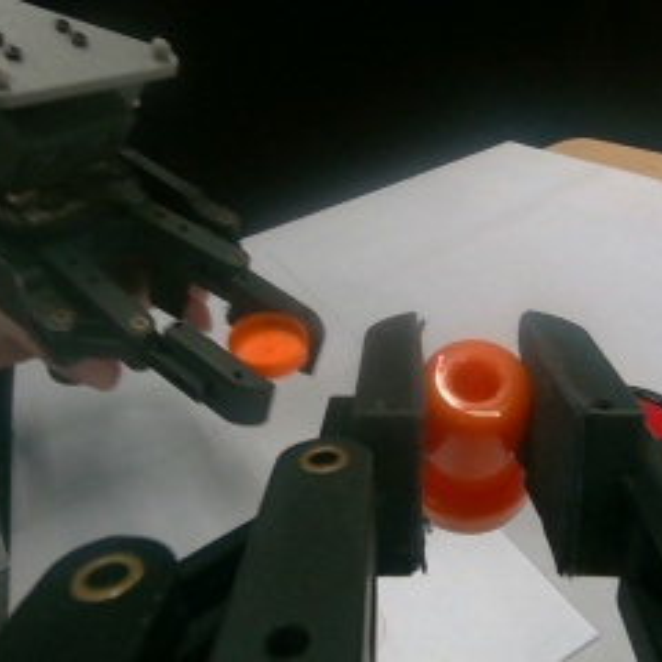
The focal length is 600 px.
How far from the camera would you say the cap located at x=266, y=340 is?
A. 0.32 metres
B. 0.20 metres
=> B. 0.20 metres
Measure the width of the cap located at x=266, y=340 from the image. [m] Round it.
=> 0.03 metres.
